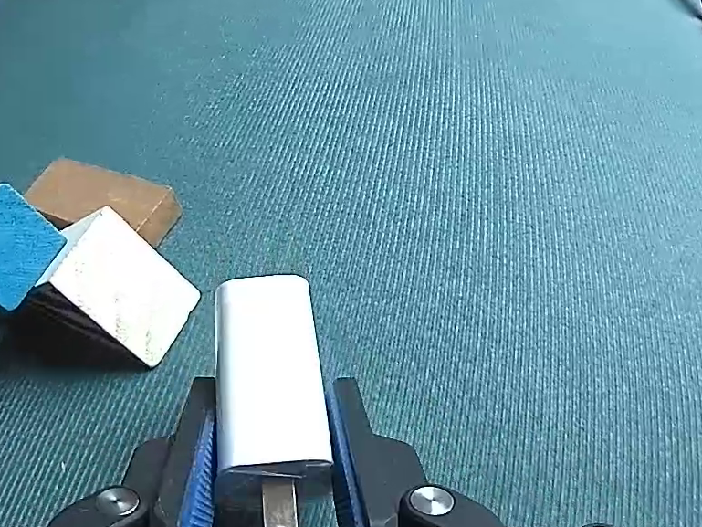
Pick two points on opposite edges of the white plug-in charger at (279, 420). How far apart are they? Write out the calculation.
Actual size: about 2.0 cm
Opposite edges: (216, 420), (327, 420)
Size in pixels = 327 - 216 = 111 px
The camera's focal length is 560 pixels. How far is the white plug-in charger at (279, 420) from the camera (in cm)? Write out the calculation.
Distance = focal length * actual size / size in pixels = 560 * 2.0 / 111 = 10.1 cm
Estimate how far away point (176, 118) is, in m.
0.241
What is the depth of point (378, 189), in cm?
19.7
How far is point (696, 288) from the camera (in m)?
0.150
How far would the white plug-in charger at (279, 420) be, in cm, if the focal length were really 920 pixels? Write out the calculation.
Distance = focal length * actual size / size in pixels = 920 * 2.0 / 111 = 16.6 cm
